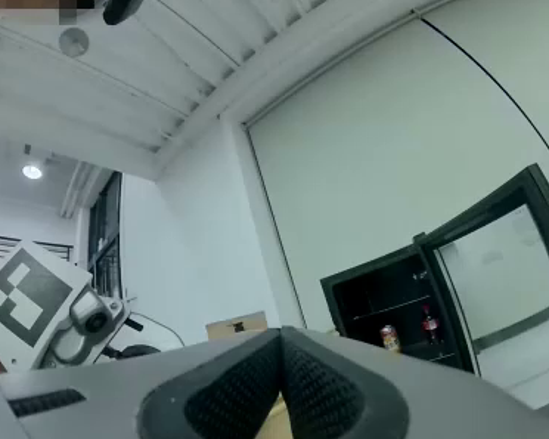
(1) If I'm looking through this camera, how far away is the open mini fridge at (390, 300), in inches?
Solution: Roughly 29 in.
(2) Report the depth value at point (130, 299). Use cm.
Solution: Roughly 253 cm.
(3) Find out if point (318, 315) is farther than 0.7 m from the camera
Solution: Yep.
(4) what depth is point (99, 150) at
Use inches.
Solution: Roughly 78 in.
